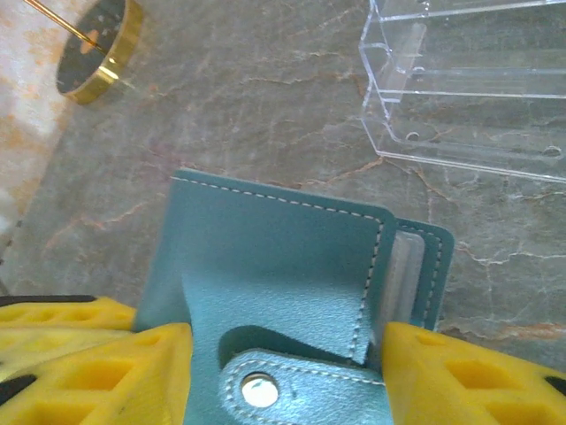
<question>What is the distance between the camera and the gold-rimmed disc at [92, 51] in cm?</question>
<answer>Approx. 42.5 centimetres</answer>
<question>Does the surface at [379, 163] appear closer to the camera than the card holder at [283, 257] in this picture? Yes or no?</question>
<answer>No</answer>
<question>Measure the gold-rimmed disc at [92, 51] to the card holder at [283, 257], straight line. I need it in cm.</question>
<answer>Approx. 46.4 centimetres</answer>
<question>Is it more than 5.4 centimetres from the camera to the surface at [202, 382]? Yes or no?</question>
<answer>Yes</answer>
<question>Determine the distance from the surface at [379, 163] to the surface at [386, 147]. I need it in cm.</question>
<answer>Approx. 1.0 centimetres</answer>
